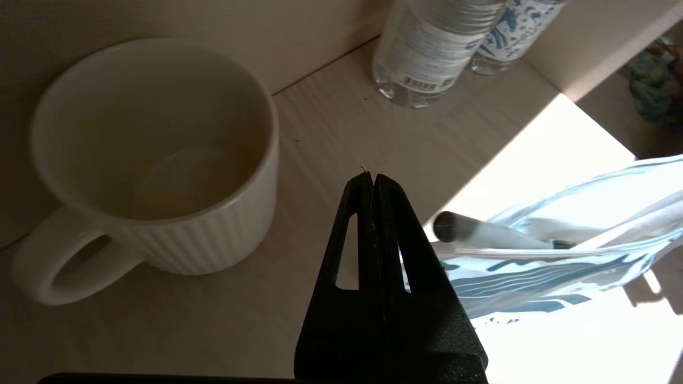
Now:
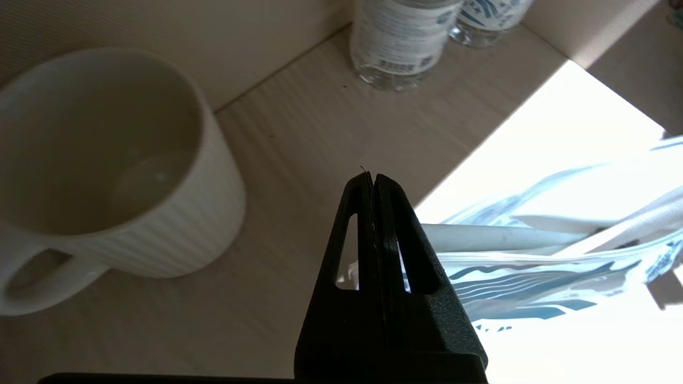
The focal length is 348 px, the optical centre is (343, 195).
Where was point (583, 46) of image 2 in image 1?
[574, 82]
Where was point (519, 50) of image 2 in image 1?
[519, 80]
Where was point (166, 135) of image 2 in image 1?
[201, 130]
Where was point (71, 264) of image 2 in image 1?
[104, 254]
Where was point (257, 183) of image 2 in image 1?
[284, 185]
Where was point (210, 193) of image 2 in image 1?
[267, 189]
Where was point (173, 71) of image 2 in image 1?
[238, 68]
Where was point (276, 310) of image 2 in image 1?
[304, 310]
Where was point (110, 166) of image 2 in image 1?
[141, 157]
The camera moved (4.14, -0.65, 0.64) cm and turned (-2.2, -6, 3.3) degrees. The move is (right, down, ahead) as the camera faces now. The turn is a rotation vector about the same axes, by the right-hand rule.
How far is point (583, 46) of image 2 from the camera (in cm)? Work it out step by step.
Match in image 1: (574, 82)
Lens distortion: small
Without the rotation = (574, 82) rotated by (2.2, 6, -3.3) degrees = (626, 42)
Parallax in x = 626 - 583 = 43 px
Pixels from centre = 626 - 343 = 283 px
Depth = (focal length * move right - pixels from centre * move ahead) / parallax = (348 * 4.14 - 283 * 0.64) / 43 = (1440.72 - 181.12) / 43 = 1259.6 / 43 = 29.3 cm
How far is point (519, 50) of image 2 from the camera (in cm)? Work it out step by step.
Match in image 1: (519, 80)
Lens distortion: small
Without the rotation = (519, 80) rotated by (2.2, 6, -3.3) degrees = (563, 45)
Parallax in x = 563 - 519 = 44 px
Pixels from centre = 563 - 343 = 220 px
Depth = (focal length * move right - pixels from centre * move ahead) / parallax = (348 * 4.14 - 220 * 0.64) / 44 = (1440.72 - 140.8) / 44 = 1299.92 / 44 = 29.5 cm
